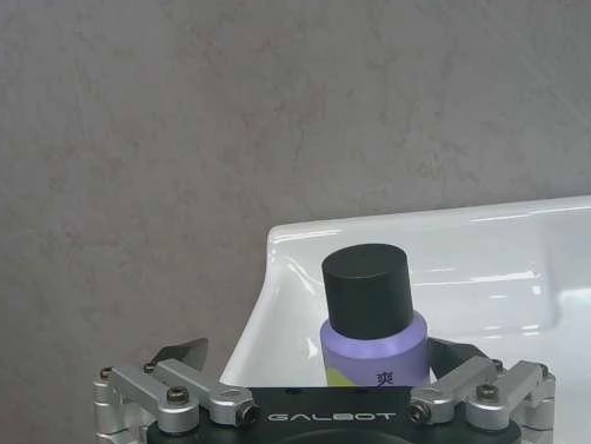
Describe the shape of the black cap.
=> cylindrical
How far is the purple bottle seen at x=373, y=351 from where the picture was taken (millimetres)?
=> 172
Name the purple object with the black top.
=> a bottle
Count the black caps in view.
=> one
distance from camera to point x=405, y=52 (millimetres)?
=> 345
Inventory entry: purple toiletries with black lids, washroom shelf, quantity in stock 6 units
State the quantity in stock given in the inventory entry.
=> The quantity in stock is 6 units.
How far apart, point to point, are the purple bottle seen at x=373, y=351 and point x=211, y=114 (millimetres)?
=> 271
